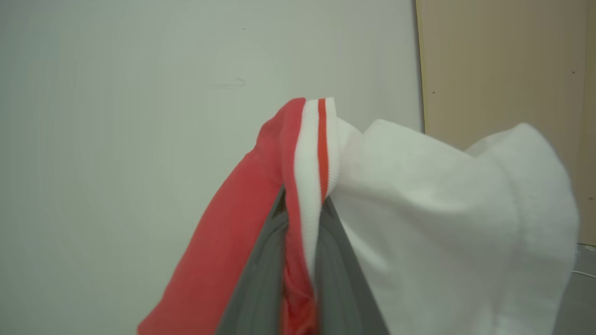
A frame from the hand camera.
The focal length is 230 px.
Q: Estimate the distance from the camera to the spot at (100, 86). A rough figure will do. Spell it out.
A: Thirty-four centimetres
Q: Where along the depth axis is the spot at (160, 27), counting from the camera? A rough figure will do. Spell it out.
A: Thirty-eight centimetres
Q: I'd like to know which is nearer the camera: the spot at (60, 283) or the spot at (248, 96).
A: The spot at (60, 283)
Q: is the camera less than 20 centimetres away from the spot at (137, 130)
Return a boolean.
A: False
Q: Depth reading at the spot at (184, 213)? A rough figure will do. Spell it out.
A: Forty-two centimetres
